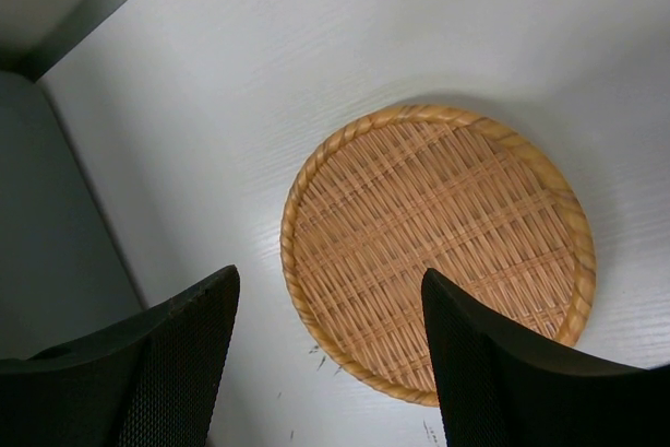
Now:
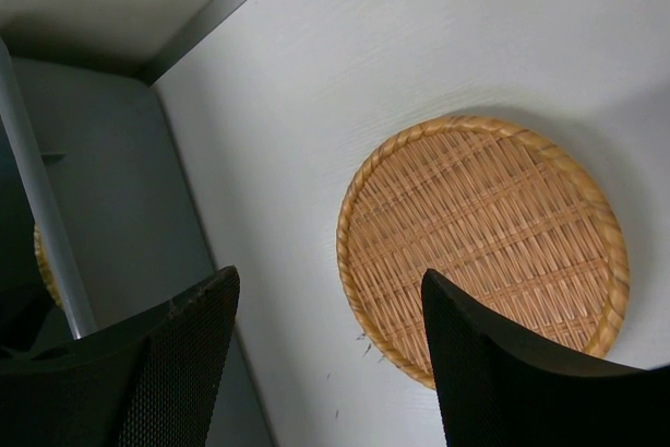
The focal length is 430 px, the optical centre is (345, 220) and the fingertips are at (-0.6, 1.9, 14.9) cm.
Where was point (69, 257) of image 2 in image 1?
out of view
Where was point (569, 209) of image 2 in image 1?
[531, 198]
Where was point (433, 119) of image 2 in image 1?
[382, 110]
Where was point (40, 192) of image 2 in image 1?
out of view
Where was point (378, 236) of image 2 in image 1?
[326, 241]
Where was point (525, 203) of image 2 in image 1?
[485, 195]
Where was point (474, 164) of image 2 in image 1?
[428, 156]
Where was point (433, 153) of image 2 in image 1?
[384, 147]
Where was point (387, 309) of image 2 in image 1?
[343, 319]
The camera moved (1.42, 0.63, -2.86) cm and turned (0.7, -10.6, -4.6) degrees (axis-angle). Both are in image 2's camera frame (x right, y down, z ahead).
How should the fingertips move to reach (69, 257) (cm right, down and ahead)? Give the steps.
Same point in image 1: out of view, so can't triangulate
Depth ≈ 30.4 cm
Right of the camera ≈ -19.8 cm
Down from the camera ≈ 2.6 cm
From the fingertips = (right, down, depth) − fingertips = (-19.8, 2.6, 30.4) − (-0.6, 1.9, 14.9) = (-19.2, 0.7, 15.5) cm
Between the fingers? no
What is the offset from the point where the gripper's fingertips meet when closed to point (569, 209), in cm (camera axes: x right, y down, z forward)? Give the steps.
Same point in image 1: (531, 198)
Lens distortion: small
With the camera's turn undone = (531, 198) rotated by (-0.7, 10.6, 4.6) degrees = (636, 221)
Shift in x = 636 − 569 = 67 px
Pixels from centre = 636 − 345 = 291 px
Depth = (focal length × move right − pixels from centre × move ahead) / shift = (430 × 1.42 − 291 × (-2.86)) / 67 = (610.6 − (-832.26)) / 67 = 1442.86 / 67 = 21.5 cm
Right of the camera = (x − centre x) × depth / focal length = (569 − 345) × 21.5 / 430 = 11.2 cm
Down from the camera = (y − centre y) × depth / focal length = (209 − 220) × 21.5 / 430 = -0.6 cm
From the fingertips = (right, down, depth) − fingertips = (11.2, -0.6, 21.5) − (-0.6, 1.9, 14.9) = (11.8, -2.5, 6.6) cm
Between the fingers? no
